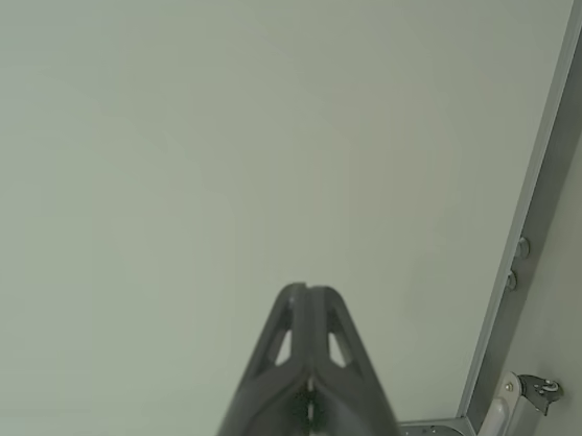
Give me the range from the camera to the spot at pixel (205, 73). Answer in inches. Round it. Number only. 26
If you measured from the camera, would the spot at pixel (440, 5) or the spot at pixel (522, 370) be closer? spot at pixel (440, 5)
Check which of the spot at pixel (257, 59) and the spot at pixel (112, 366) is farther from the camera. spot at pixel (112, 366)
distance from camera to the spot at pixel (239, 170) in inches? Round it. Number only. 28
